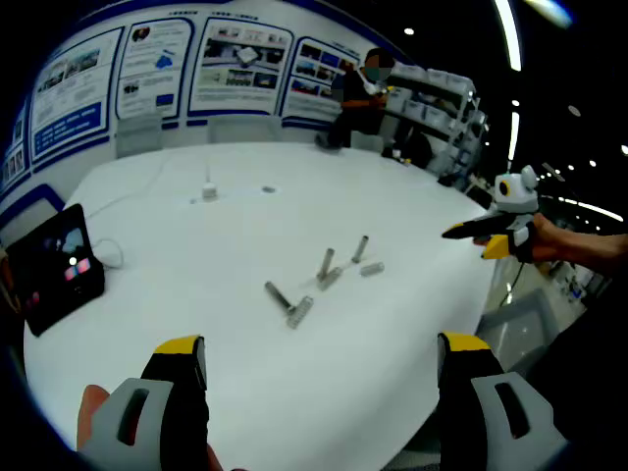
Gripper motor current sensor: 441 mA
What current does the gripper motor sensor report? 441 mA
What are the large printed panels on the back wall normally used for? Displaying information
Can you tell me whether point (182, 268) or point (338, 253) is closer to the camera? point (182, 268)
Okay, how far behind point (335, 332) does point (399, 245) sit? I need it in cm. 22 centimetres
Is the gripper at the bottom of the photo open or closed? The gripper is open.
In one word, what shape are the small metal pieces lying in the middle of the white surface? Cylindrical
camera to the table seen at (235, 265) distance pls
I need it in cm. 31 centimetres
